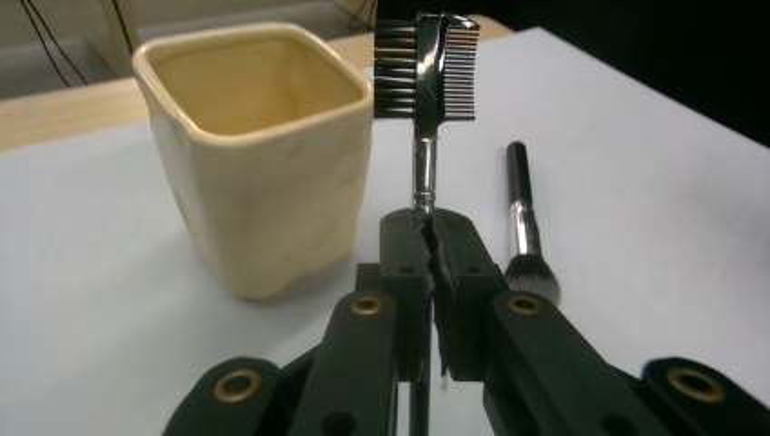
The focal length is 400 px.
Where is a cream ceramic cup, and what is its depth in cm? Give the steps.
Location: (258, 99)
Opposite edges: (237, 28), (311, 273)
Size in the image = √((311 − 237)² + (273 − 28)²) = 256 px
Actual size ≈ 12.6 cm
Depth = focal length × actual size ÷ size in the image = 400 × 12.6 ÷ 256 = 19.7 cm
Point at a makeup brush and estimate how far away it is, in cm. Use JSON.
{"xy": [531, 277], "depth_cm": 22.1}
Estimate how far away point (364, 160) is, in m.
0.18
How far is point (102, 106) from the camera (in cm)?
32.6
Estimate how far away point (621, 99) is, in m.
0.44
